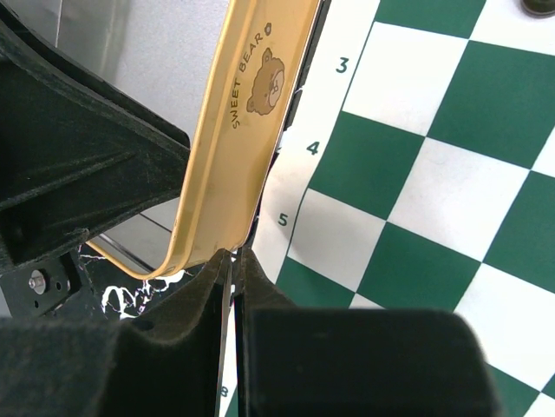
Out of the spot at pixel x=532, y=242 and the spot at pixel x=354, y=71, the one further from the camera is the spot at pixel x=354, y=71.
Relative to the camera, the spot at pixel x=519, y=389 sits at a depth of 146 mm.
When the spot at pixel x=422, y=95 and the spot at pixel x=16, y=108 are compared by distance to the camera, the closer is the spot at pixel x=16, y=108.
The spot at pixel x=138, y=306 is at a depth of 243 mm.
